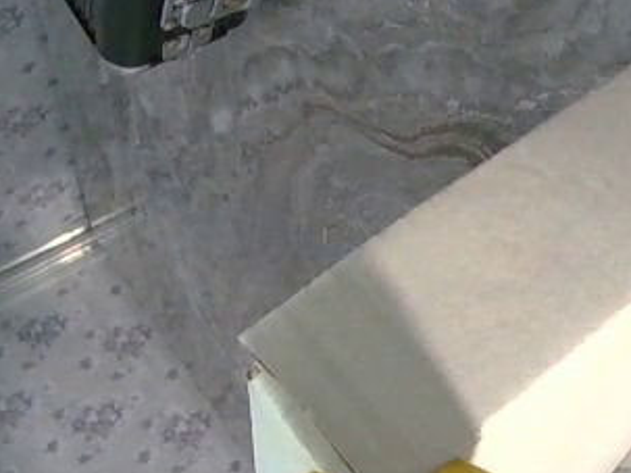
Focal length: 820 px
> Between the spot at pixel x=400, y=165 and the spot at pixel x=534, y=101, what's closest to the camera?
the spot at pixel x=534, y=101
> Between the spot at pixel x=311, y=359 and the spot at pixel x=163, y=226, what's closest to the camera?
the spot at pixel x=311, y=359
> Between the spot at pixel x=569, y=388 and the spot at pixel x=38, y=442, what's closest to the camera?
the spot at pixel x=569, y=388
> distance camera the spot at pixel x=536, y=142
about 117 millimeters
> How far apart are the spot at pixel x=534, y=101 and the spot at pixel x=163, y=226 in real space, point to point?
about 449 millimeters
> The spot at pixel x=536, y=142 is how far from the spot at pixel x=400, y=165?
about 187 millimeters
> Between the spot at pixel x=311, y=359 and the spot at pixel x=569, y=388, what's the distance?
about 37 millimeters
